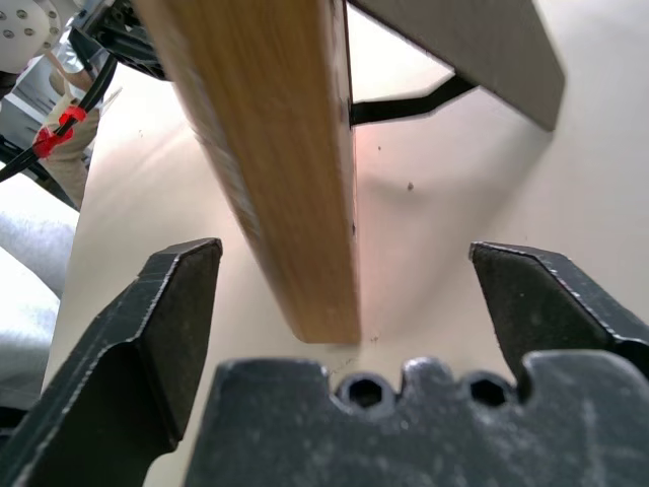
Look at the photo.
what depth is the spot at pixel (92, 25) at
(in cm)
20.0 cm
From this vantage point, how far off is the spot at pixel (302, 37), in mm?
64 mm
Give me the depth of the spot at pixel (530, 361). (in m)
0.055 m
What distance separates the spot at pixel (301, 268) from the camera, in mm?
106 mm
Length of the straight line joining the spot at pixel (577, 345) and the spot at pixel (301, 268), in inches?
2.5 in
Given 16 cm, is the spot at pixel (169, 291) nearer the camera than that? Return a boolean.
True
